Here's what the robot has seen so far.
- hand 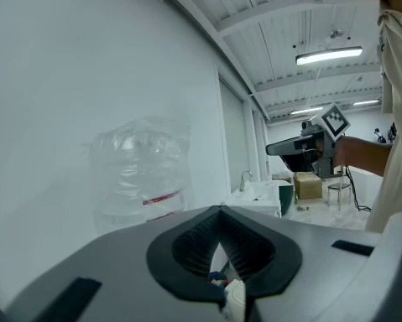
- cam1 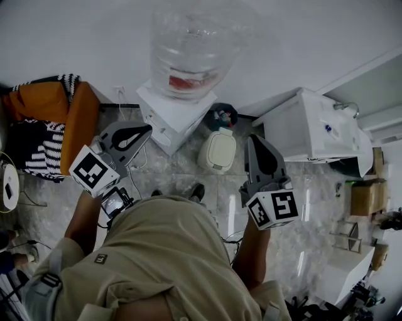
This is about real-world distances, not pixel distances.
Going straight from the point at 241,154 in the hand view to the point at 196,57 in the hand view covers 1.88m.
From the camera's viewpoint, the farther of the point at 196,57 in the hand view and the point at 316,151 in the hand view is the point at 196,57 in the hand view.
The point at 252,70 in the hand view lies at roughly 2.06m from the camera.
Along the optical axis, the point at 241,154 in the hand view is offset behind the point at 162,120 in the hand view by 2.08m.
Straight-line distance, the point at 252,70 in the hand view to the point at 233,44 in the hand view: 0.85m.
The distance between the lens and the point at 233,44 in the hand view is 1.44m.
